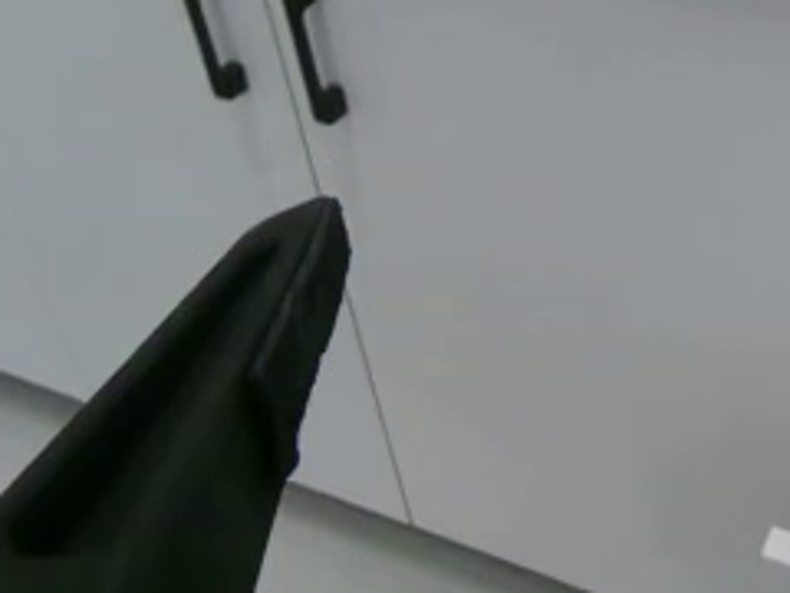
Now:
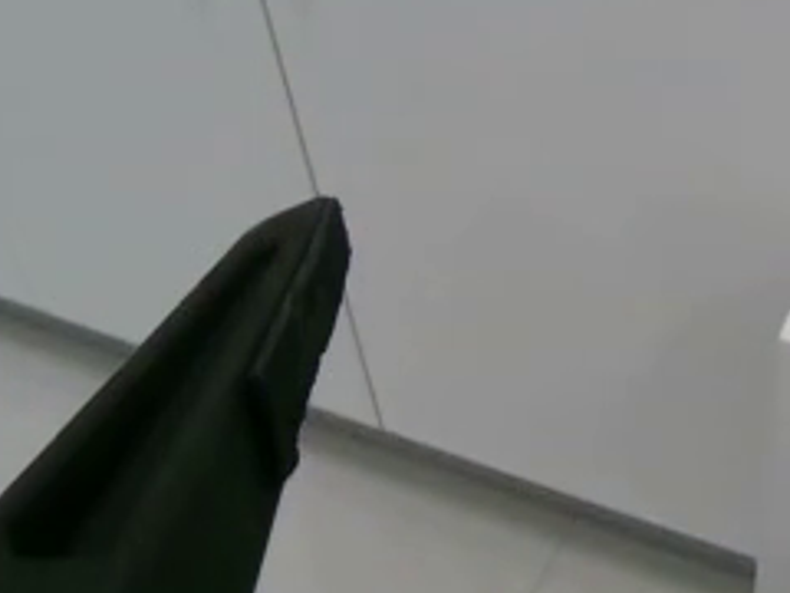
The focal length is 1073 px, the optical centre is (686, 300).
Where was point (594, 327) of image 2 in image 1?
[605, 459]
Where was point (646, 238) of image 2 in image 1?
[652, 394]
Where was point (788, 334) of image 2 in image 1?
[768, 551]
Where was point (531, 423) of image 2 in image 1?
[548, 530]
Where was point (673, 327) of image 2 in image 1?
[675, 464]
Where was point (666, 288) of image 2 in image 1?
[669, 433]
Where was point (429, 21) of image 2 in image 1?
[464, 213]
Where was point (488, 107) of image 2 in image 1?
[514, 283]
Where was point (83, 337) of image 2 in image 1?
hidden
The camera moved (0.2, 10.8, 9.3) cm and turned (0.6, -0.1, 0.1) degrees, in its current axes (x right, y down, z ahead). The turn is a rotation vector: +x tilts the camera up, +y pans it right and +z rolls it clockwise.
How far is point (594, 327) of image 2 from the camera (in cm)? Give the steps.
Match in image 1: (605, 459)
Lens distortion: small
Corrected for the turn = (605, 459) rotated by (-0.6, 0.1, -0.1) degrees = (607, 471)
Disparity in y = 471 - 327 = 144 px
Pixels from centre = 471 - 300 = 171 px
Depth = (focal length * move down - pixels from centre * move ahead) / disparity = (1073 * 10.8 - 171 * 9.3) / 144 = (11588.4 - 1590.3) / 144 = 9998.1 / 144 = 69.4 cm
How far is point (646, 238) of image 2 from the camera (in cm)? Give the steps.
Match in image 1: (652, 394)
Lens distortion: small
Corrected for the turn = (652, 394) rotated by (-0.6, 0.1, -0.1) degrees = (654, 405)
Disparity in y = 405 - 238 = 167 px
Pixels from centre = 405 - 300 = 105 px
Depth = (focal length * move down - pixels from centre * move ahead) / disparity = (1073 * 10.8 - 105 * 9.3) / 167 = (11588.4 - 976.5) / 167 = 10611.9 / 167 = 63.5 cm
